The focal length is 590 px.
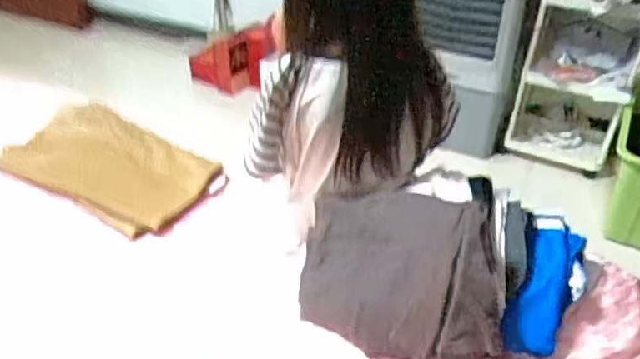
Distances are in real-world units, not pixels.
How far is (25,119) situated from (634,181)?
1.667m

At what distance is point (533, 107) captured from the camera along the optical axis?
242.1 cm

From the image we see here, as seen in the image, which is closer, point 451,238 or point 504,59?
point 451,238

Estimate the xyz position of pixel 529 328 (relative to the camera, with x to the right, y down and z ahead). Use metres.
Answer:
(0.309, 0.220, 0.857)

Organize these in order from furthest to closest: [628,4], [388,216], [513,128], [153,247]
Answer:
[513,128]
[628,4]
[153,247]
[388,216]

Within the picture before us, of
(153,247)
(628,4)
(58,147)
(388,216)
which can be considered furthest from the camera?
(628,4)

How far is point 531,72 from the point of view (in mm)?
2211

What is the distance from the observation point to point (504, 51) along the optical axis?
208.1 centimetres

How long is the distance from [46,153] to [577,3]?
164.1 cm

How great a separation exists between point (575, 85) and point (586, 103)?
1.043 ft

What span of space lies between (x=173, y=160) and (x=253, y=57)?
5.441 feet

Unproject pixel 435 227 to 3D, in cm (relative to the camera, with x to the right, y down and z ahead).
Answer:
(16.1, 6.8, 81.9)

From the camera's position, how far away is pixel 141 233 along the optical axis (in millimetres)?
1116

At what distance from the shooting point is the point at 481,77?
7.358 ft

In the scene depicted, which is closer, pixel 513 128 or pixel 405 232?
pixel 405 232

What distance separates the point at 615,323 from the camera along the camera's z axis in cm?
95.4

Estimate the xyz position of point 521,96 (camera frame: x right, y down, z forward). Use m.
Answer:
(0.806, -0.334, 2.340)

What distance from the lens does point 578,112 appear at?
234.5 cm

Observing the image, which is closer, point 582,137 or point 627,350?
point 627,350

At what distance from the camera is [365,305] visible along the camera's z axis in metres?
0.907

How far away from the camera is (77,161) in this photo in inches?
53.59

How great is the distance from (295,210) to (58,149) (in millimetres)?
605

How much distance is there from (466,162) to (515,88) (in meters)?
0.407
